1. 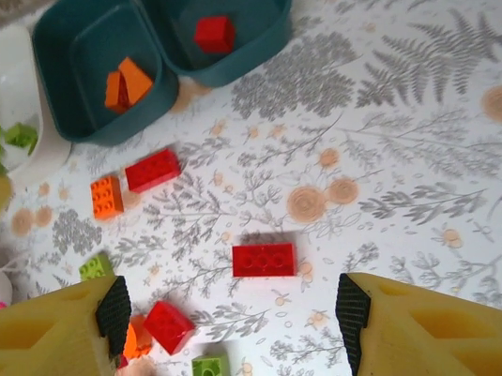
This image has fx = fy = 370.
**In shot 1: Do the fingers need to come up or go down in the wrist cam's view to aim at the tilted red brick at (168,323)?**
down

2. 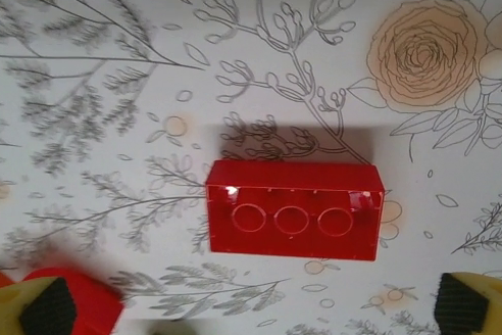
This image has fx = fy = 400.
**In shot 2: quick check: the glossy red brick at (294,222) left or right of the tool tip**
right

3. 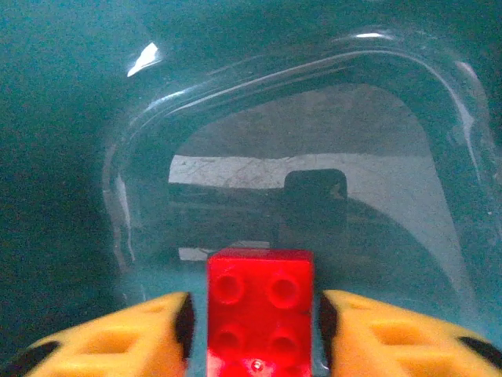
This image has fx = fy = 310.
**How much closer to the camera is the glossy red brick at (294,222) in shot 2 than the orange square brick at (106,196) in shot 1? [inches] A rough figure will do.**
12

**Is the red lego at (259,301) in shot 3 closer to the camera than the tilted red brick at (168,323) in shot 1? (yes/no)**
yes

